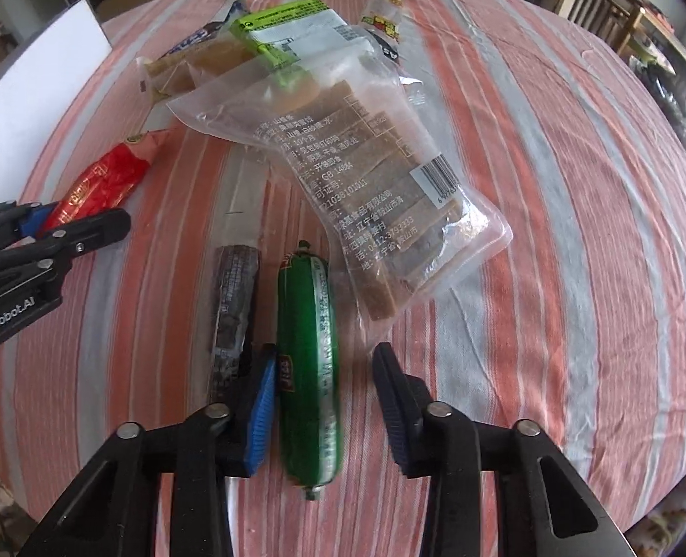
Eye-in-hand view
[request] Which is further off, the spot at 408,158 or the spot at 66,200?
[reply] the spot at 66,200
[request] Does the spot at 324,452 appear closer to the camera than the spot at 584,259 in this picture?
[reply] yep
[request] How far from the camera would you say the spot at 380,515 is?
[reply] around 8.6 centimetres
